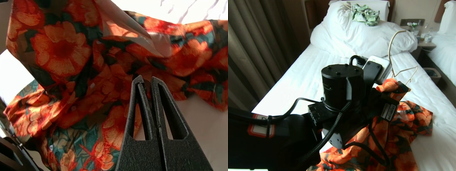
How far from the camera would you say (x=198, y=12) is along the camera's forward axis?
48.3 cm

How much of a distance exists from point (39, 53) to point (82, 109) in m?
0.16

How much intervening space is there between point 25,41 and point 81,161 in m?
0.25

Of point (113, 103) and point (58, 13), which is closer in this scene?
point (58, 13)

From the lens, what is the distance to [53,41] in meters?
0.35

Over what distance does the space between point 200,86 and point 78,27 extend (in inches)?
9.88

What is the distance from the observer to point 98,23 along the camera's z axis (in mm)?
341

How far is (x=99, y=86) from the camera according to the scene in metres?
0.43

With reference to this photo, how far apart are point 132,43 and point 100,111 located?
0.17 meters

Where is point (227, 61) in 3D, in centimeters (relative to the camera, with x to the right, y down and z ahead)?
(23.0, -4.9, 35.2)

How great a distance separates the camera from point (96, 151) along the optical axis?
380 millimetres

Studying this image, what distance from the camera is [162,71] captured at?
0.37m

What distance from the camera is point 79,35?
13.81 inches

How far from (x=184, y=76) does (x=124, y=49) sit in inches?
5.13

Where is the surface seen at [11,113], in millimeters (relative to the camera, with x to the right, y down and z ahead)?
(-297, 82, 568)

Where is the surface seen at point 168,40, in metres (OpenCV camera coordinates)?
(0.106, -0.087, 0.352)

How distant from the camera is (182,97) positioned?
35.9cm

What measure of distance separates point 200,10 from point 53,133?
1.625 ft

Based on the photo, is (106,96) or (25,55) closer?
(25,55)

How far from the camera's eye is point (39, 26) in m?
0.33
